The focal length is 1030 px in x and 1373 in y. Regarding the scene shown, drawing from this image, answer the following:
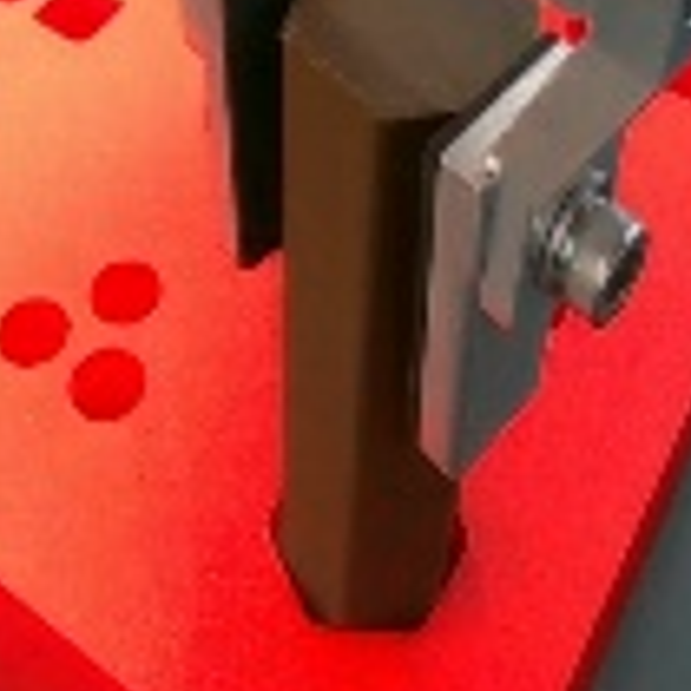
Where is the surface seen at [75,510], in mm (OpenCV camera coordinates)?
(-48, 22, 179)

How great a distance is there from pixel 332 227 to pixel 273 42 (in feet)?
0.08

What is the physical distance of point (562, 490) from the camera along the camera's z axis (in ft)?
0.61

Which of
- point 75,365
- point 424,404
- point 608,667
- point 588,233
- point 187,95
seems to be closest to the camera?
point 588,233

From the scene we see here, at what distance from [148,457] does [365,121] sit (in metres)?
0.08

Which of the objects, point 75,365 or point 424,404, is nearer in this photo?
point 424,404

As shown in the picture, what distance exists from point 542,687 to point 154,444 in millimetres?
77

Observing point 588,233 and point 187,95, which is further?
point 187,95

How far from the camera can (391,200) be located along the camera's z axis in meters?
0.13

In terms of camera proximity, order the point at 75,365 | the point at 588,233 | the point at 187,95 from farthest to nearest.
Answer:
the point at 187,95
the point at 75,365
the point at 588,233

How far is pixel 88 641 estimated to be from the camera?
164mm

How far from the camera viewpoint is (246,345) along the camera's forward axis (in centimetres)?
20.3

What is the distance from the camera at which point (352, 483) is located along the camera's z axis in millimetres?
153

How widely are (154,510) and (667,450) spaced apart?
96 mm

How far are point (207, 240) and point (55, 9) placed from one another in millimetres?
78

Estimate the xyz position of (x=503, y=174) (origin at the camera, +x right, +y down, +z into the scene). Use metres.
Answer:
(0.017, -0.014, 0.114)

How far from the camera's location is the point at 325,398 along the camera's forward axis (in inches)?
5.91

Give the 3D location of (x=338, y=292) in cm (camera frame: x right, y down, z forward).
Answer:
(-0.1, -0.5, 13.8)

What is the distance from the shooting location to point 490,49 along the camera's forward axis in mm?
126

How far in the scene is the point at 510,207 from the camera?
0.375 feet

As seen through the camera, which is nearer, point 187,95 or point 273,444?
point 273,444

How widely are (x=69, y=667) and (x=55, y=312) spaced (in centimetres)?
5.8

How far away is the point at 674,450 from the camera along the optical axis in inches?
8.00
